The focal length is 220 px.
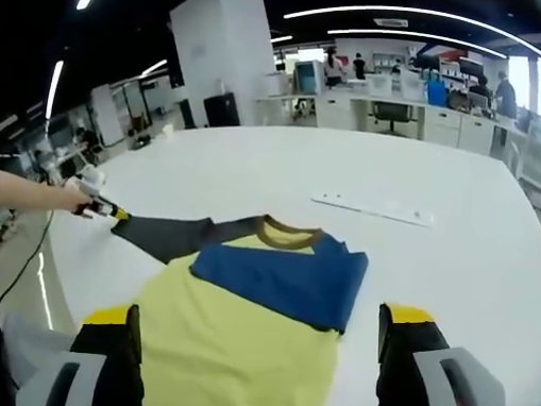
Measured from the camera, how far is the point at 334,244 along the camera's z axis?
0.393 meters

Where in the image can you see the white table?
(455, 272)

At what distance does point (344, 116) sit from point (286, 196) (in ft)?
6.435

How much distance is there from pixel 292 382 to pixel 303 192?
44.2 centimetres

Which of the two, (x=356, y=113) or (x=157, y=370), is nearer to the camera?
(x=157, y=370)

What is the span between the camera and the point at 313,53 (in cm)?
424.9

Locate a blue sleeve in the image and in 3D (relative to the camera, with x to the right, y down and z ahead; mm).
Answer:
(285, 272), at (25, 114, 359)

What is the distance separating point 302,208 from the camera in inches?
20.28

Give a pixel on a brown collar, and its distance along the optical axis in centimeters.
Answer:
(285, 233), 44.4 centimeters

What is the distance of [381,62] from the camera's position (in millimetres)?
5224

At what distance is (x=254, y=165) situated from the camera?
768 mm

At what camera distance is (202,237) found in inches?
18.59

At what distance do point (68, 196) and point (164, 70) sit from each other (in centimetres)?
602.5

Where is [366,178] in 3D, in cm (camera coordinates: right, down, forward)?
(26.9, -7.1, 59.2)

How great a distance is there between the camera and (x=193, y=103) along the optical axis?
308.1 cm

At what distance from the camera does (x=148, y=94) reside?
4823 mm

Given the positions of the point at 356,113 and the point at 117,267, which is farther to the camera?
the point at 356,113

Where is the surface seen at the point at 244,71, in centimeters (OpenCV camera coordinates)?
(-31.8, -174.5, 261.5)

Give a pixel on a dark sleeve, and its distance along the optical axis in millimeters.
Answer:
(173, 233), 502 millimeters

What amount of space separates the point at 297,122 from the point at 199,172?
120.97 inches

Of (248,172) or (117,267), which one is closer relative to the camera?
(117,267)

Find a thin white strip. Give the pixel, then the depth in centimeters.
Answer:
(370, 206), 48.1 centimeters
